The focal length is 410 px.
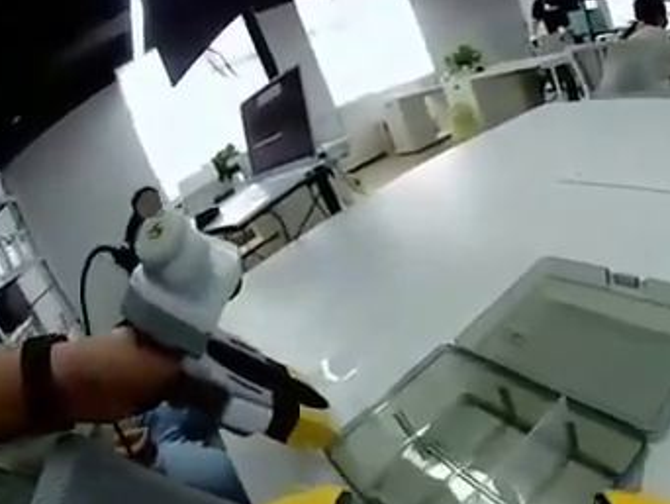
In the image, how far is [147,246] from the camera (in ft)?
0.735

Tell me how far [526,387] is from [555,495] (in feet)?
0.228

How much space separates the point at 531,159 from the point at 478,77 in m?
3.567

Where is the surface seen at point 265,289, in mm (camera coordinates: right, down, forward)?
(-123, 61, 719)

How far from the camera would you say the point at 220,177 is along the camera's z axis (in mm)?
2819

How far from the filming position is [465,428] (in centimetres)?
25.8

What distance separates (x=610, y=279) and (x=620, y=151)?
0.467 m

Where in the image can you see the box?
[484,471]

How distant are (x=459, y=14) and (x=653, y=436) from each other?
20.421ft

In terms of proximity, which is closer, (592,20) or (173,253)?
(173,253)

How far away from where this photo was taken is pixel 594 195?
473 mm

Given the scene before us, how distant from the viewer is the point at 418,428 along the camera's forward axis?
0.905 feet

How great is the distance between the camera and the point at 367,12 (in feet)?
15.463

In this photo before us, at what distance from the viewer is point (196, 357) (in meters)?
0.247

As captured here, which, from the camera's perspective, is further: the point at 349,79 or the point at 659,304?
the point at 349,79

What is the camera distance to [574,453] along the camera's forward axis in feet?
0.629

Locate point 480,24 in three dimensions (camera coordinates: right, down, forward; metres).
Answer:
(1.845, -3.431, 5.175)

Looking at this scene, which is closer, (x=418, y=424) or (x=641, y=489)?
(x=641, y=489)
